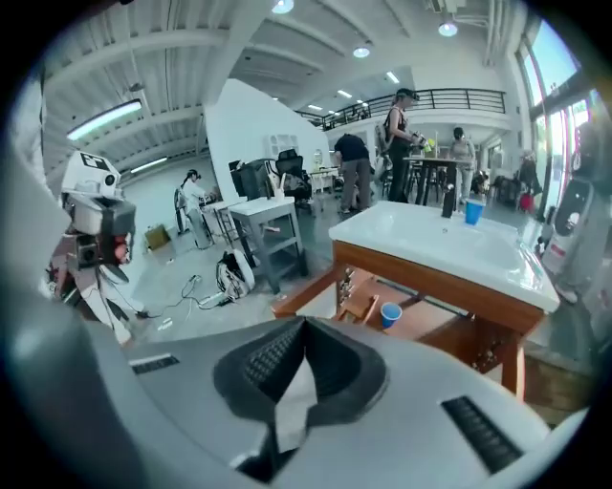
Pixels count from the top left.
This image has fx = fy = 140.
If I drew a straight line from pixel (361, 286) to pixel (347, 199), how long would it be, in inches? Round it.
66 in
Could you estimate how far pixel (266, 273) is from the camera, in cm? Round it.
118 cm
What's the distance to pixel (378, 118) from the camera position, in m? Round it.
4.20 m
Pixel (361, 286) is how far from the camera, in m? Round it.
0.67 m
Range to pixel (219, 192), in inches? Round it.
112 in
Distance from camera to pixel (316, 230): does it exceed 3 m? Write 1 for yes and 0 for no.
0
